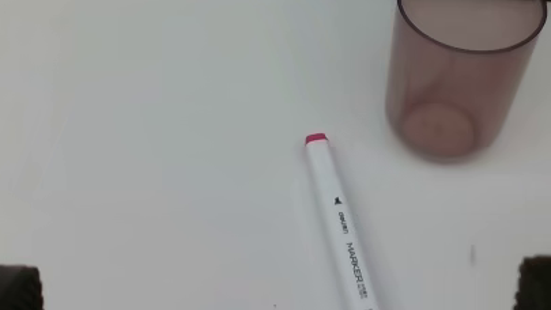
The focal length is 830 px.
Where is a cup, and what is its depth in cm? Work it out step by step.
Position in the image: (464, 53)
Edges: (391, 31), (519, 82)
Apparent size = √((519 − 391)² + (82 − 31)²) = 138 px
Actual size ≈ 5.9 cm
Distance = focal length × actual size ÷ apparent size = 830 × 5.9 ÷ 138 = 35.5 cm
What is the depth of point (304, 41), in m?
0.46
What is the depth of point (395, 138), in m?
0.42
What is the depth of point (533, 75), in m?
0.44
